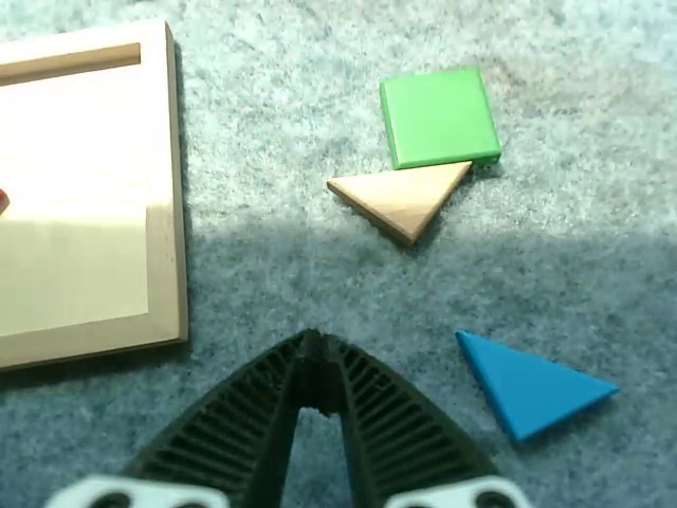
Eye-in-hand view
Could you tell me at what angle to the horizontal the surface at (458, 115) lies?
around 0 degrees
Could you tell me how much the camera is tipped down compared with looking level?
around 73 degrees
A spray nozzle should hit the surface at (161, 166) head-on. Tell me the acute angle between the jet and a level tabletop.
around 86 degrees
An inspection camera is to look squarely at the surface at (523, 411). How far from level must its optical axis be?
around 88 degrees
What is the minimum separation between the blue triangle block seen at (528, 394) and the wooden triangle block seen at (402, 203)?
around 1.2 inches
